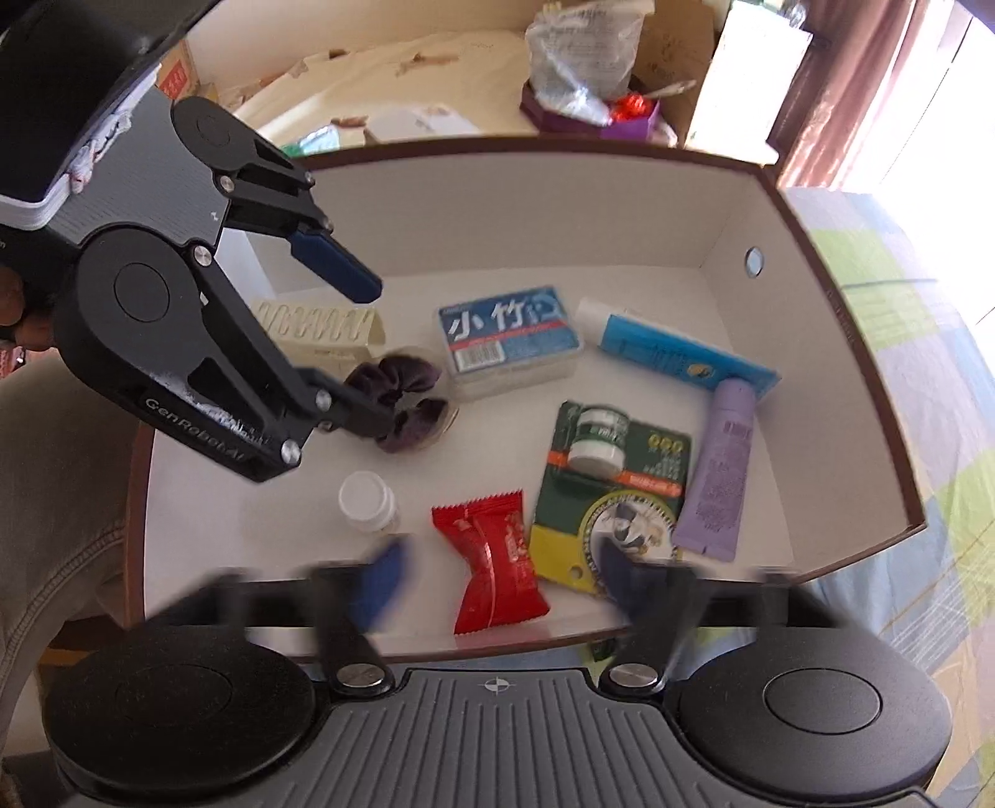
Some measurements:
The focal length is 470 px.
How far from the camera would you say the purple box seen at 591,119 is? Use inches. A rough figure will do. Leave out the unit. 31
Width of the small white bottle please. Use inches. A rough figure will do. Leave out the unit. 1
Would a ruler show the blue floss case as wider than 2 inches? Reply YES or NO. YES.
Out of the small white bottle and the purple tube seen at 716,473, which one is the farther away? purple tube
